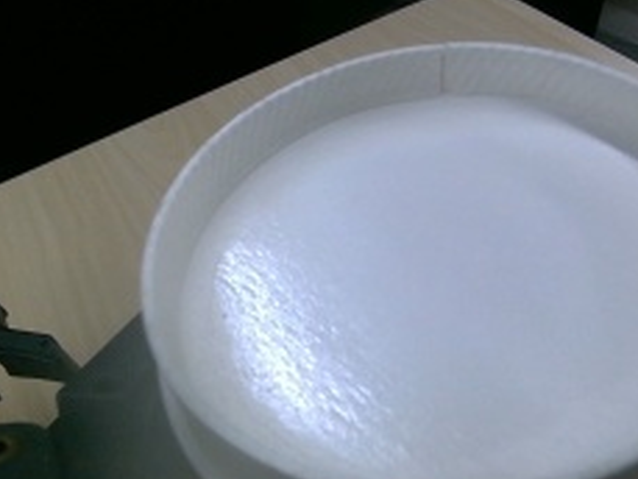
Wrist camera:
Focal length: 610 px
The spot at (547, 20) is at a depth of 53.1 cm.
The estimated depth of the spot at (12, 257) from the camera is 45.4 cm.
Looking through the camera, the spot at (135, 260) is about 42.7 cm away.
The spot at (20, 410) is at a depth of 36.2 cm.
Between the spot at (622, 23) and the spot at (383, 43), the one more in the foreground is the spot at (383, 43).
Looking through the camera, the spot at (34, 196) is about 49.6 cm away.
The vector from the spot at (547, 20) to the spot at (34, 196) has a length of 45.3 cm.
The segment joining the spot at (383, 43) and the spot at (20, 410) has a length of 40.1 cm.
